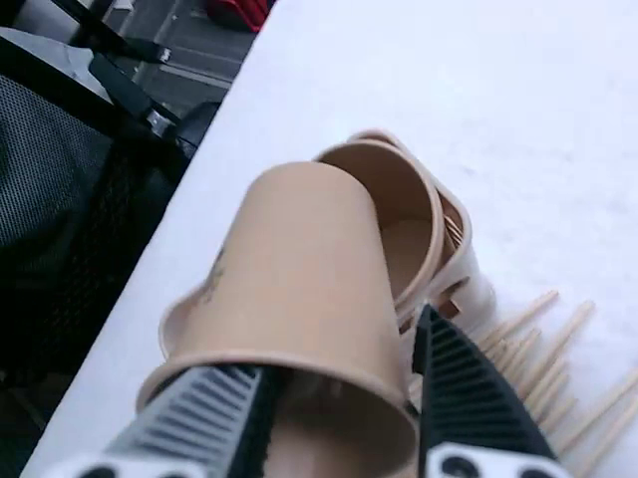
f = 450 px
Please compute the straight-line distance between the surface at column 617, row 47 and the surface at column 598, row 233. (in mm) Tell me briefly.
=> It comes to 139mm.
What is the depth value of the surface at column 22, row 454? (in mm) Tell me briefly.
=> Looks like 976mm.
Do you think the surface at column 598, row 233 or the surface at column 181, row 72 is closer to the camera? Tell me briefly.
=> The surface at column 598, row 233 is closer.
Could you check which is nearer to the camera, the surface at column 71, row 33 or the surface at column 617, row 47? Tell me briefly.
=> The surface at column 617, row 47 is the nearer one.
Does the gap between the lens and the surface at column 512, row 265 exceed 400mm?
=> no
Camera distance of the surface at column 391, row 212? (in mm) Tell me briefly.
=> I'd say 212mm.
